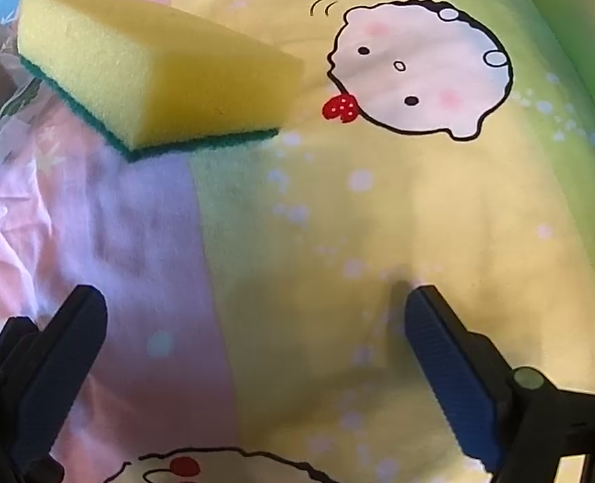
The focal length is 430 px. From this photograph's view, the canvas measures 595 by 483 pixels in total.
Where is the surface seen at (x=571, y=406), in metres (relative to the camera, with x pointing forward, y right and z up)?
(0.072, 0.058, -0.037)

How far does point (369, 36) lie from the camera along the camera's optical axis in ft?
0.49

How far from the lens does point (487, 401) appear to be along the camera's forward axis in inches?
2.88

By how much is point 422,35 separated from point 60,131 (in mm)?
161

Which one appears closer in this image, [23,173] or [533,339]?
[533,339]

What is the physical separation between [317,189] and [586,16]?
0.12 metres

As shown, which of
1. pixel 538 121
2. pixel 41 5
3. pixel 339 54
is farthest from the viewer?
pixel 339 54

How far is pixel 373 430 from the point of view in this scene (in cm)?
11.3

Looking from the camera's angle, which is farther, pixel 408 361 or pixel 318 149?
pixel 318 149

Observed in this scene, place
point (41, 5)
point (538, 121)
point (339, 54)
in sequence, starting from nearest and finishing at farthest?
point (41, 5)
point (538, 121)
point (339, 54)

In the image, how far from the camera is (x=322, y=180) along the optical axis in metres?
0.14

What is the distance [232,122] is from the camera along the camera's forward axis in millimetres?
114

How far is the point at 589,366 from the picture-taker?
0.10m

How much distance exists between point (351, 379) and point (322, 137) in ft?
0.26

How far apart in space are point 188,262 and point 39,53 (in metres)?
0.09

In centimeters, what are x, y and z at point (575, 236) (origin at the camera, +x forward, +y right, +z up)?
(11.7, 9.1, -0.2)

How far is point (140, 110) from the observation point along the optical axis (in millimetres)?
86

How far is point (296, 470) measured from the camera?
11.3 cm

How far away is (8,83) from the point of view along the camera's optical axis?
0.13m

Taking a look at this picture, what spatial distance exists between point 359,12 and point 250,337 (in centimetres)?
13.1

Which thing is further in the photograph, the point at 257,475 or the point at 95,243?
the point at 95,243

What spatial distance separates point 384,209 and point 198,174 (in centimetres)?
6.5

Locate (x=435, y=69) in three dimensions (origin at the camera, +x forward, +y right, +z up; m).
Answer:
(0.140, 0.052, 0.061)
